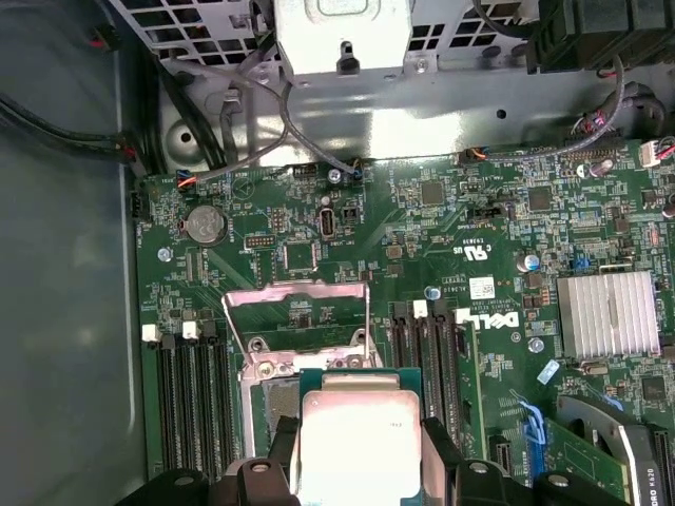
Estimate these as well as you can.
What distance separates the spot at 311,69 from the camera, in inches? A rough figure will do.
6 inches

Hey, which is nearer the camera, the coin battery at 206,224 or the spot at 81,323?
The spot at 81,323

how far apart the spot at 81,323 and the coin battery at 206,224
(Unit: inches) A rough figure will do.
3 inches

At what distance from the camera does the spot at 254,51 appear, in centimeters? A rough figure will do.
22 centimeters

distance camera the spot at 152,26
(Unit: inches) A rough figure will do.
8 inches

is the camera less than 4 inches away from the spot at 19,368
No

